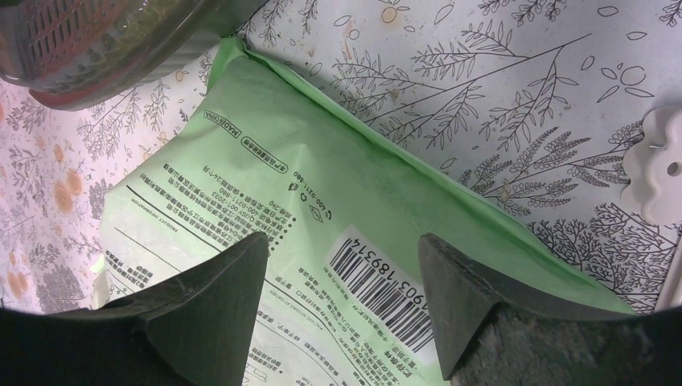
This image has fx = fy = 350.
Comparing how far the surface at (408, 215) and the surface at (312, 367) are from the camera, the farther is the surface at (312, 367).
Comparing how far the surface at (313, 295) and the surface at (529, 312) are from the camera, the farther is the surface at (313, 295).
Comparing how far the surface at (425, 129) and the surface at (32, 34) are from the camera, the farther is the surface at (32, 34).
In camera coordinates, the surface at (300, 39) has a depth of 21.4 centimetres.
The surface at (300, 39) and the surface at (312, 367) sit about 19.9 centimetres from each other.
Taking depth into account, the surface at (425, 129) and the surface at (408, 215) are 5.1 centimetres apart.
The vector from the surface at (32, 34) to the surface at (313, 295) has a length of 25.0 centimetres.
